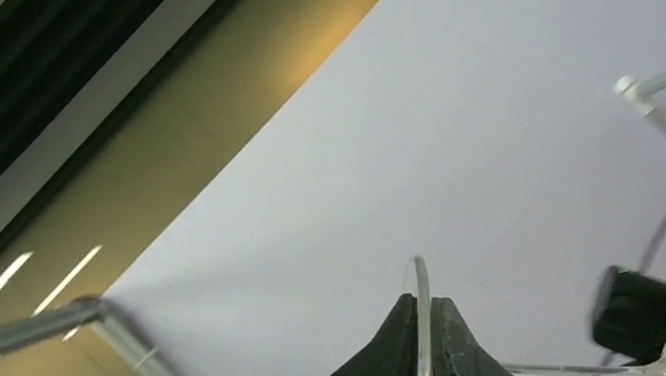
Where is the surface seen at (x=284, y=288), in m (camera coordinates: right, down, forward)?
(-0.075, 0.165, 0.976)

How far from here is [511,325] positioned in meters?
0.896

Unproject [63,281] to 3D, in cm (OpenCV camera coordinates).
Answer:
(-109.7, 39.3, 260.5)

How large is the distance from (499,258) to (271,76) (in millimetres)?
1720

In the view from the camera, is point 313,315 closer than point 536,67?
No

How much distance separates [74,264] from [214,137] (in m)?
0.787

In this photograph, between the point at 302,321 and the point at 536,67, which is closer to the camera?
the point at 536,67

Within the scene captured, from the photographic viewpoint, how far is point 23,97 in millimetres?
2343

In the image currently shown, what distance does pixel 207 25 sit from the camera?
2510 mm

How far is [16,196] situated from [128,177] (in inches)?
17.29

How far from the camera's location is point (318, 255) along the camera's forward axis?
3.169 ft

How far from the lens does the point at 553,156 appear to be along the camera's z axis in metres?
0.886

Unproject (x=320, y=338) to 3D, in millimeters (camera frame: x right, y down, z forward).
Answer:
(-19, 247, 962)

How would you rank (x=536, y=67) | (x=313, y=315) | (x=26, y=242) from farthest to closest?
(x=26, y=242)
(x=313, y=315)
(x=536, y=67)

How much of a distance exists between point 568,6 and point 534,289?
1.470 feet

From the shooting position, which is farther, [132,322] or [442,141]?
[132,322]

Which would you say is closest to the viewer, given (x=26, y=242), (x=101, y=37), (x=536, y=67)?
(x=536, y=67)

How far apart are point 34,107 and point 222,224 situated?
173.1 centimetres

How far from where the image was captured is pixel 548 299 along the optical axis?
885 mm

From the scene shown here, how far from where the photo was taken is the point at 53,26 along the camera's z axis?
219.3 centimetres

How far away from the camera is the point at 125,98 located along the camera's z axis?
2.538 metres

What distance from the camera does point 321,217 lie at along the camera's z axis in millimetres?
966

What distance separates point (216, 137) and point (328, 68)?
159.2 centimetres
